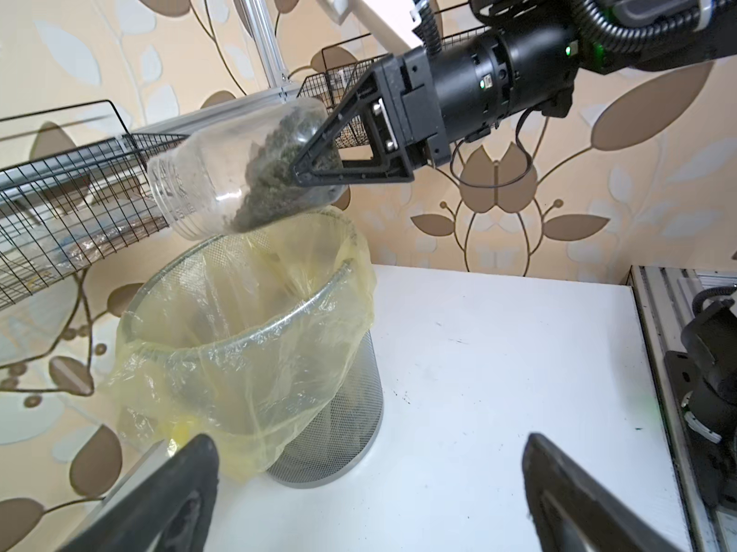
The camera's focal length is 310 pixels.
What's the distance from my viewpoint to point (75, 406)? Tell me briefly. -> Around 0.462m.
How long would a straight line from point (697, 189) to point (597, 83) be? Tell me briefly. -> Straight line: 0.231m.
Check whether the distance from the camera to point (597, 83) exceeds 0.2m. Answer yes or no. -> yes
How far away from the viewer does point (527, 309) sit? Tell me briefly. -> Roughly 0.574m from the viewpoint.
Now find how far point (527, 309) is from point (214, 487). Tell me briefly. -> I get 0.590m.
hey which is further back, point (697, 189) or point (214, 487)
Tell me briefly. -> It would be point (697, 189).
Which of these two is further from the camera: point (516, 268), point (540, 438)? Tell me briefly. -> Probably point (516, 268).
